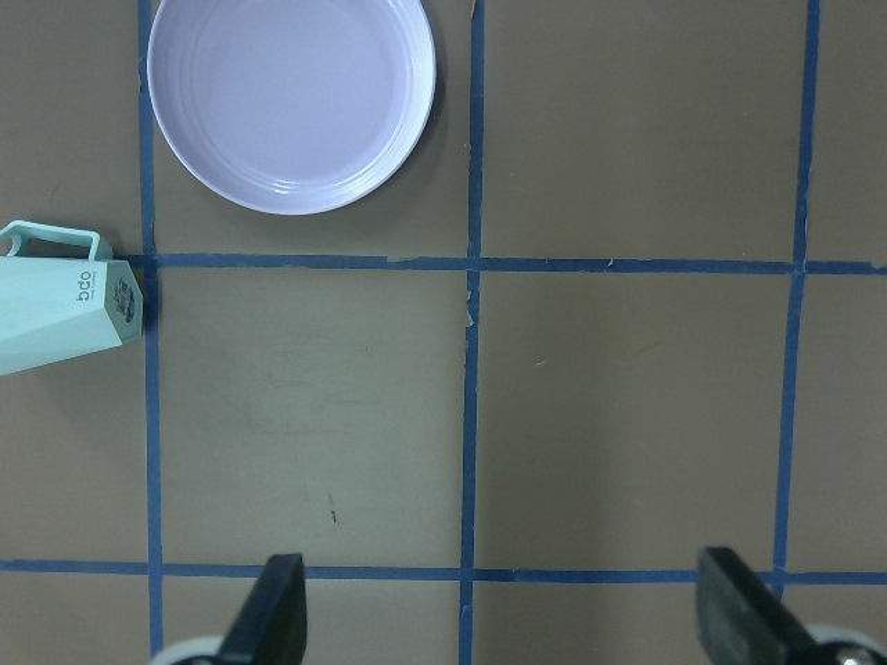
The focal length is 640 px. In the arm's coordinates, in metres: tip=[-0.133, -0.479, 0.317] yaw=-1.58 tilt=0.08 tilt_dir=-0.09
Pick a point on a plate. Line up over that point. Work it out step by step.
Plate: pixel (293, 97)
Where the gripper would land: (465, 395)
Offset right in the picture ≈ -0.120 m
Offset up in the picture ≈ 0.222 m
Picture right, in the arm's axes = (cos(yaw), sin(yaw)) = (cos(-1.58), sin(-1.58)) = (-0.009, -1.000)
Picture up, in the arm's axes = (-sin(yaw), cos(yaw)) = (1.000, -0.009)
Move = offset right × picture right + offset up × picture up = -0.120 × (-0.009, -1.000) + 0.222 × (1.000, -0.009) = (0.223, 0.118) m
New position = tip + move = (-0.133, -0.479) + (0.223, 0.118) = (0.090, -0.361) m
Distance to move = √(0.223² + 0.118²) = 0.252 m
Already lined up (within 0.02 m)? 0.252 ≥ 0.02, so no
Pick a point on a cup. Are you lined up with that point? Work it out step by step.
Cup: pixel (63, 316)
Where the gripper would land: (465, 395)
Offset right in the picture ≈ -0.263 m
Offset up in the picture ≈ 0.067 m
Picture right, in the arm's axes = (cos(yaw), sin(yaw)) = (cos(-1.58), sin(-1.58)) = (-0.009, -1.000)
Picture up, in the arm's axes = (-sin(yaw), cos(yaw)) = (1.000, -0.009)
Move = offset right × picture right + offset up × picture up = -0.263 × (-0.009, -1.000) + 0.067 × (1.000, -0.009) = (0.069, 0.262) m
New position = tip + move = (-0.133, -0.479) + (0.069, 0.262) = (-0.064, -0.217) m
Distance to move = √(0.069² + 0.262²) = 0.271 m
Lined up (within 0.02 m)? 0.271 ≥ 0.02, so no
